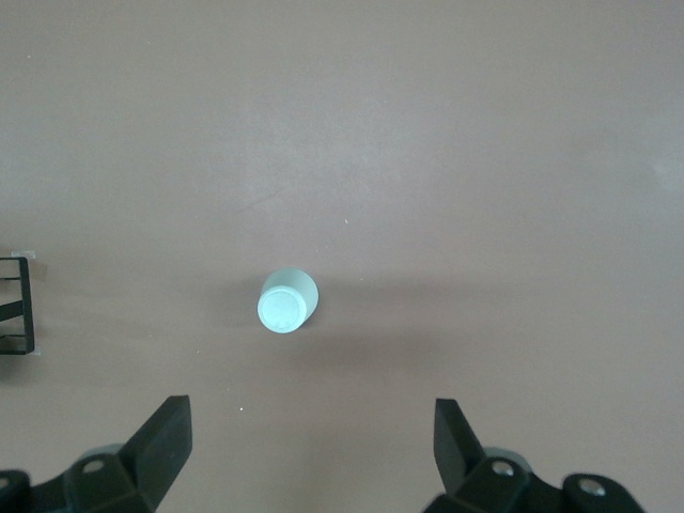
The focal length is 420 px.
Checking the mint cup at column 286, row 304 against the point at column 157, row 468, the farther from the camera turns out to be the mint cup at column 286, row 304.
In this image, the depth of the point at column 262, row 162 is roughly 538mm.
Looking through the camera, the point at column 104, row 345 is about 565mm away.
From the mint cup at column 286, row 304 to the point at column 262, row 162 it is 193mm.
